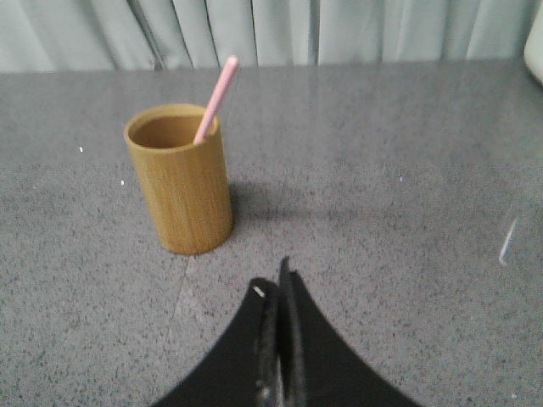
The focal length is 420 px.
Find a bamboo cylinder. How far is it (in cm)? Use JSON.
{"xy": [179, 177], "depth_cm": 35.2}
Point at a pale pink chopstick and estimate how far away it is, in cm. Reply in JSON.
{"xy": [216, 101], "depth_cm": 30.9}
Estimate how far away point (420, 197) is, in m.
0.465
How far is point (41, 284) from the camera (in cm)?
40.5
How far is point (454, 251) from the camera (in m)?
0.404
